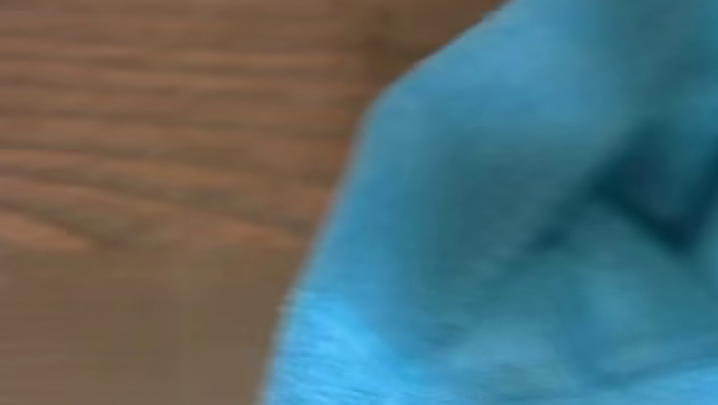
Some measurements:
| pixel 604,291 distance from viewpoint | 19.3 cm |
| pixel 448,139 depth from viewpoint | 20.9 cm |
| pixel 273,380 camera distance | 21.7 cm |
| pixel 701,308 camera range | 19.1 cm |
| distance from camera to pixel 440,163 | 20.8 cm |
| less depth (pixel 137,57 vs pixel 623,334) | pixel 623,334 |
